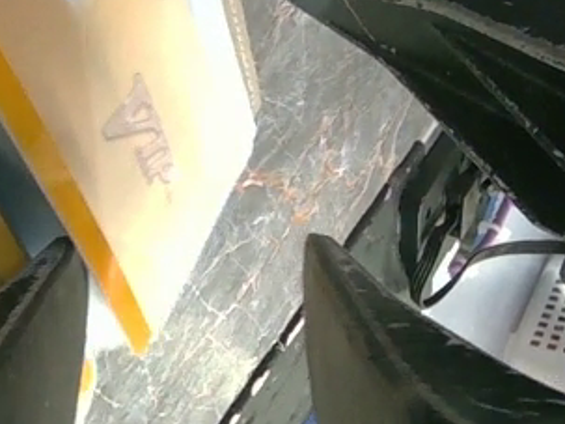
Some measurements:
Prompt: Where along the depth axis is the spot at pixel (332, 172), counting from the camera? In mm, please. Use a full sentence.
Response: The distance between the lens and the spot at pixel (332, 172) is 287 mm.

Prompt: Report the depth value at the spot at pixel (373, 172). In mm, please. Use a full sentence.
Response: Seen from the camera, the spot at pixel (373, 172) lies at a depth of 323 mm.

Prompt: What depth would a depth sensor at the camera report for the spot at pixel (357, 40)? In mm, please. Use a full sentence.
Response: The picture puts the spot at pixel (357, 40) at a depth of 169 mm.

